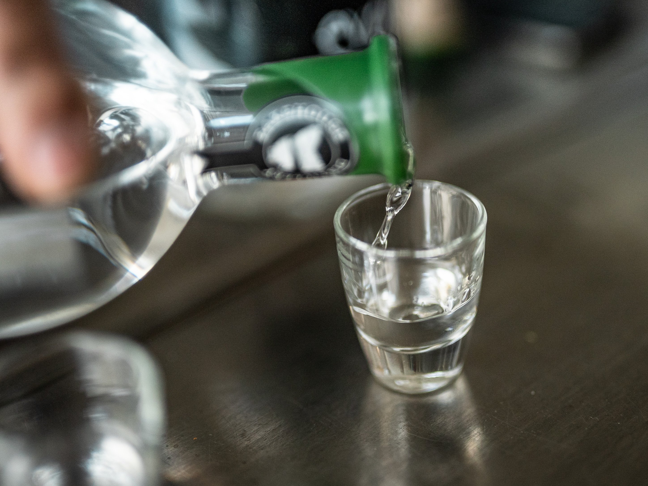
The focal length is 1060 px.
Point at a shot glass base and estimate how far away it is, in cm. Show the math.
Location: (415, 366)
Edge pixels: (369, 366), (462, 366)
Apparent size = 462 − 369 = 93 px
Real size ≈ 2.7 cm
Distance from the camera = focal length × real size / apparent size = 1060 × 2.7 / 93 = 30.8 cm
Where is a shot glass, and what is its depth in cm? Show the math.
Location: (412, 281)
Edge pixels: (414, 183), (414, 392)
Apparent size = 392 − 183 = 209 px
Real size ≈ 6.1 cm
Distance from the camera = focal length × real size / apparent size = 1060 × 6.1 / 209 = 30.9 cm
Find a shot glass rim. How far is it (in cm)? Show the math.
Location: (411, 251)
Edge pixels: (333, 227), (485, 226)
Apparent size = √((485 − 333)² + (227 − 226)²) = 152 px
Real size ≈ 4.2 cm
Distance from the camera = focal length × real size / apparent size = 1060 × 4.2 / 152 = 29.3 cm
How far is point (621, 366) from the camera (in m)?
0.321
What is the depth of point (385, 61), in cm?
26.7
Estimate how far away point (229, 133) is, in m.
0.290
